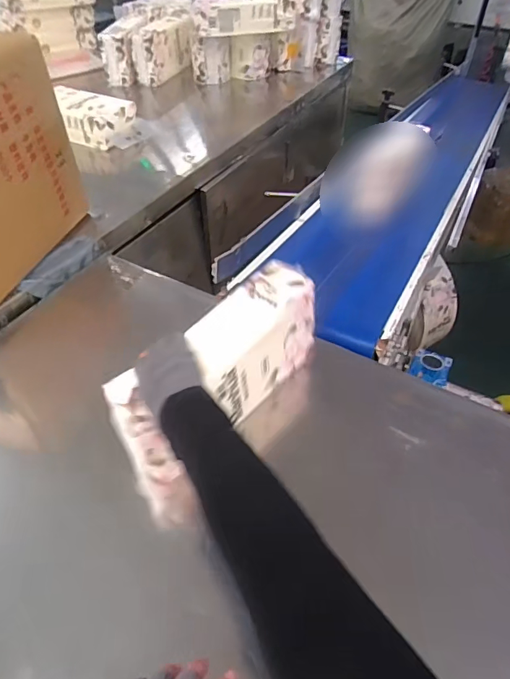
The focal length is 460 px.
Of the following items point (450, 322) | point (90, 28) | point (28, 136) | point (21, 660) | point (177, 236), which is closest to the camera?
point (21, 660)

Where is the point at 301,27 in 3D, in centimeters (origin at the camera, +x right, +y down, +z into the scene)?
(16.5, -109.9, 160.4)

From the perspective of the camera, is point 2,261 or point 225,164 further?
point 225,164

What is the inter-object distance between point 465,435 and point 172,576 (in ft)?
1.515

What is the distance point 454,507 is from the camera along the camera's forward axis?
2.041 feet

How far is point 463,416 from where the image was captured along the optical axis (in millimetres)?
706

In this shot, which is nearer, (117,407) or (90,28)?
(117,407)

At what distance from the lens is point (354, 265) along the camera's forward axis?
97.5 centimetres

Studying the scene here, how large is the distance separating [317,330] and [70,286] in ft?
1.675

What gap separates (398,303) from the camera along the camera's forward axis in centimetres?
88.9

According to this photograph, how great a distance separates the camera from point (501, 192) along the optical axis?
2.114 meters

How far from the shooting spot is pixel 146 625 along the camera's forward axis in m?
0.529

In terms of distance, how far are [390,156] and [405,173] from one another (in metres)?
0.061

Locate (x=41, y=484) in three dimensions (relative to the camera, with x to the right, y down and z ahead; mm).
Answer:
(-307, 209, 657)

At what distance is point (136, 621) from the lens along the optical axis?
1.752ft

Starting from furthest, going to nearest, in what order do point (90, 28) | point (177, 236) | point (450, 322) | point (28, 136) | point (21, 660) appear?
point (90, 28) > point (450, 322) > point (177, 236) > point (28, 136) > point (21, 660)

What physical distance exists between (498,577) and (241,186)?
3.830 feet

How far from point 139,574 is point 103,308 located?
0.506 m

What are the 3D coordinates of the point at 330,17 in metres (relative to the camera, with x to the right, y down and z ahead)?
(0.271, -1.152, 1.627)

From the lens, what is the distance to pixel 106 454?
68.9 centimetres

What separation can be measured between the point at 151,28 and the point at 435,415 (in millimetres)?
1571

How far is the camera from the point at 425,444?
67.6 centimetres

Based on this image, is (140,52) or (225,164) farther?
(140,52)
